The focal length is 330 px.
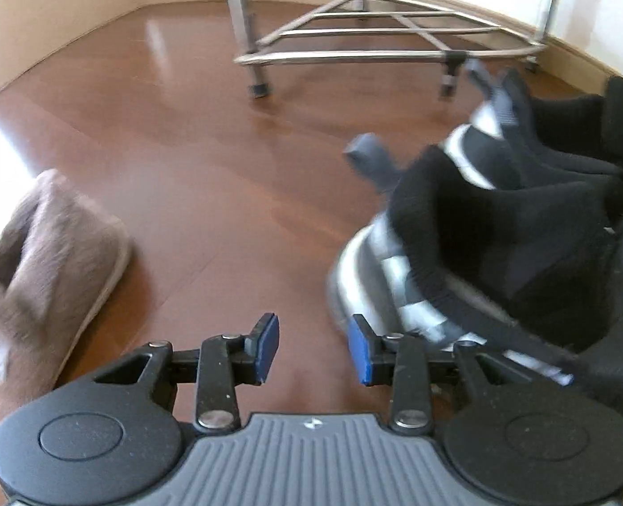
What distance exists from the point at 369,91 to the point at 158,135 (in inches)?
10.55

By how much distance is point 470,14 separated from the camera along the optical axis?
43.4 centimetres

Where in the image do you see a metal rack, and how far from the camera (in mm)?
(359, 56), 342 mm

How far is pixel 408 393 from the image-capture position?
0.230ft

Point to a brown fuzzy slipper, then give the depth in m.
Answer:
(47, 257), 0.179 m

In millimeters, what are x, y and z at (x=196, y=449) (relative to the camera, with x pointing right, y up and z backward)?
(-22, -39, -53)

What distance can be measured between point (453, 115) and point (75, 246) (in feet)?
1.353

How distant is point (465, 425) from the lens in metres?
0.055

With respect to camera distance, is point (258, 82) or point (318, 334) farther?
point (258, 82)

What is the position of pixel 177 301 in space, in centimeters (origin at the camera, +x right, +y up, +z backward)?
(-10.3, -3.8, -23.7)

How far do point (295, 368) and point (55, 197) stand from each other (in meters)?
0.220

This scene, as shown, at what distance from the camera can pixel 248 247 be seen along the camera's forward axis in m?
0.259

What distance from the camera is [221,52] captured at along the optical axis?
473 millimetres

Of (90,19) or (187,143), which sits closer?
(187,143)

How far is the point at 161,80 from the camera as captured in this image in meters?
0.437

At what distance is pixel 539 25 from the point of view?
35.2 centimetres

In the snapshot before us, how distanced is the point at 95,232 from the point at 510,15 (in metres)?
0.696

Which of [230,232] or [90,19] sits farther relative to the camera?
[90,19]

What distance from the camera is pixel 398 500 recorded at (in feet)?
0.140
